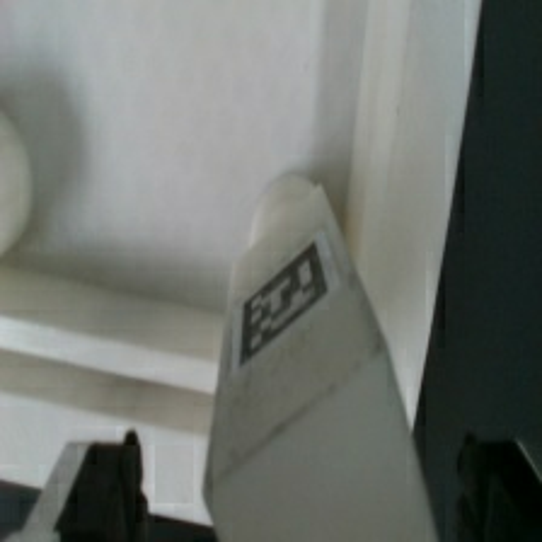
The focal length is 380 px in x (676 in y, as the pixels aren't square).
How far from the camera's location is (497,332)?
0.533ft

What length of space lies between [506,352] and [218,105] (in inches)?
5.26

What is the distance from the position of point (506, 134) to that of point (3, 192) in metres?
0.190

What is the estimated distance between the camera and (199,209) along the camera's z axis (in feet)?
0.488

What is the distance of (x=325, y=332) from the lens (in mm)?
73

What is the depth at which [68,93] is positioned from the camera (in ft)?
0.461

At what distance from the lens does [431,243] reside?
0.401 ft

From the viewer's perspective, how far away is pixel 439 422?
169mm

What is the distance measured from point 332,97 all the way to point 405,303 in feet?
0.165

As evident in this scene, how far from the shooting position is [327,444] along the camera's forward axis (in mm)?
62

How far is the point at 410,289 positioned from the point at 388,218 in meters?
0.015

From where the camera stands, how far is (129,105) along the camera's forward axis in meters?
0.142

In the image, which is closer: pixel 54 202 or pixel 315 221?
pixel 315 221

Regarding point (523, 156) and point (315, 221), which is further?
point (523, 156)

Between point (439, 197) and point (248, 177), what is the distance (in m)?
0.068

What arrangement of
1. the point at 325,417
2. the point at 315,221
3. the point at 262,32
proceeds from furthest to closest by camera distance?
1. the point at 262,32
2. the point at 315,221
3. the point at 325,417

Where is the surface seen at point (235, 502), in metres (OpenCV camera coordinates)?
(-0.006, 0.022, 0.063)

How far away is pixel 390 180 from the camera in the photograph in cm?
12.0

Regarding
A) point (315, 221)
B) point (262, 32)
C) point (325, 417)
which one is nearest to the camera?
point (325, 417)

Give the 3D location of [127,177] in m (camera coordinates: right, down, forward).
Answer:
(-0.056, -0.019, 0.146)

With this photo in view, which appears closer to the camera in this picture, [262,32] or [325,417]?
[325,417]

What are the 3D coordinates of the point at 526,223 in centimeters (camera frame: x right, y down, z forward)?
(10.2, -1.0, 15.5)

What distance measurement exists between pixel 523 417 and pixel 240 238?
0.133 meters
